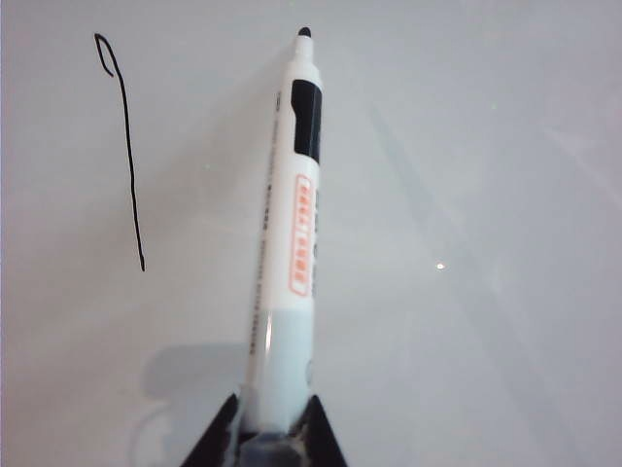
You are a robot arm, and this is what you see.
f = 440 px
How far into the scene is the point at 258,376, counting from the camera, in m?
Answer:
0.094m
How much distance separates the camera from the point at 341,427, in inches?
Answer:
10.1in
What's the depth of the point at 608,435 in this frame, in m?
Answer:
0.233m
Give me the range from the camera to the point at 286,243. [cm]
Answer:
10.8cm
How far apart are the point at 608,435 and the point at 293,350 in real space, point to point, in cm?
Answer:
22.4cm
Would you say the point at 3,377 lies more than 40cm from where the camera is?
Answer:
no
